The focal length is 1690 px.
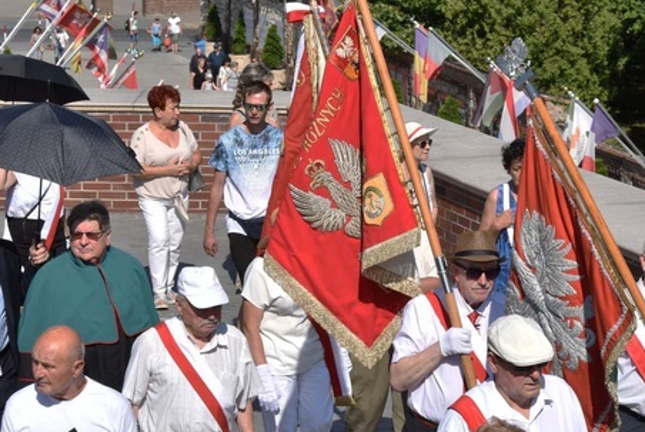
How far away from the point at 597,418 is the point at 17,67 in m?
6.45

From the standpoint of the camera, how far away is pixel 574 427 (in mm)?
6243

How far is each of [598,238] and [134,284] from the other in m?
2.69

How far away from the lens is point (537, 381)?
19.9ft

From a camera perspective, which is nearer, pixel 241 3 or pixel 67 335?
pixel 67 335

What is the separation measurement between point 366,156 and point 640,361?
161cm

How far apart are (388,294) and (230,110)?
9.10 m

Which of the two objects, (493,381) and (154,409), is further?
(154,409)

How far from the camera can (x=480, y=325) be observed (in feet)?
23.7

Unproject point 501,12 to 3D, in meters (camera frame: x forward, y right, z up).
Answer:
(33.68, 3.56, 4.06)

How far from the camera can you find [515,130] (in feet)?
49.8

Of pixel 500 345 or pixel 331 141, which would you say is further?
pixel 331 141

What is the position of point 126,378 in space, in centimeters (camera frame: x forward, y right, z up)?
(769, -89, -74)

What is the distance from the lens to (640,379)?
25.6 ft

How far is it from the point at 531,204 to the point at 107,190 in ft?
32.8

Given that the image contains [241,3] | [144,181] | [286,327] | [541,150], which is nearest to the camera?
[541,150]

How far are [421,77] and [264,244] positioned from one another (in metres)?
9.54

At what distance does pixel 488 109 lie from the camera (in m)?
15.8

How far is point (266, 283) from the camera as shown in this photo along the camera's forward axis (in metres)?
9.19

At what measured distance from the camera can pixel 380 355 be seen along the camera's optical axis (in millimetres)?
8175

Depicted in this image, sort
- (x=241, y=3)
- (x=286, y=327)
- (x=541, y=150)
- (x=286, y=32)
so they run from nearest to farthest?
(x=541, y=150), (x=286, y=327), (x=286, y=32), (x=241, y=3)

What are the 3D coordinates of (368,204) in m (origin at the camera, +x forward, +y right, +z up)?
(8.00, 0.22, 0.05)

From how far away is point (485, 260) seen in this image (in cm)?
714
